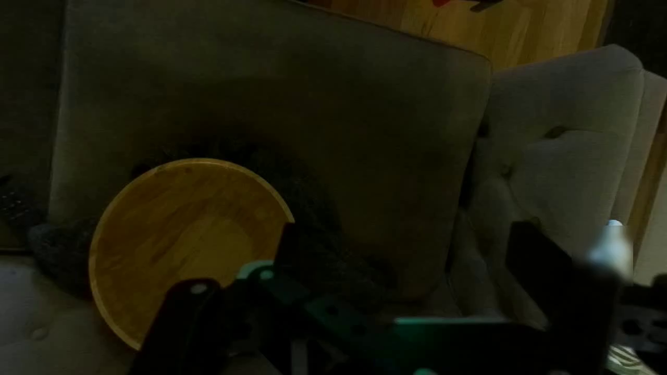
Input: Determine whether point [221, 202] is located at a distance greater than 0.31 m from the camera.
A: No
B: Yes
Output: B
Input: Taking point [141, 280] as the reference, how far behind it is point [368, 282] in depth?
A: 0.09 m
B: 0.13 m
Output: B
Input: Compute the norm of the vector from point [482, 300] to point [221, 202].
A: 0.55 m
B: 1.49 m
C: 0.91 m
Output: A
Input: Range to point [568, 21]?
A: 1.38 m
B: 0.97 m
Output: A
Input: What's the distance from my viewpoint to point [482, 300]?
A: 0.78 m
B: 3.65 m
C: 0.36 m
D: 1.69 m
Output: A
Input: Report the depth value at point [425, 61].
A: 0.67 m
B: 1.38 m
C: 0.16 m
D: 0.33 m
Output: A
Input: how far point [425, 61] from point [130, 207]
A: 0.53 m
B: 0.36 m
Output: A
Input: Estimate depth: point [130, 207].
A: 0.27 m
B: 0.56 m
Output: B
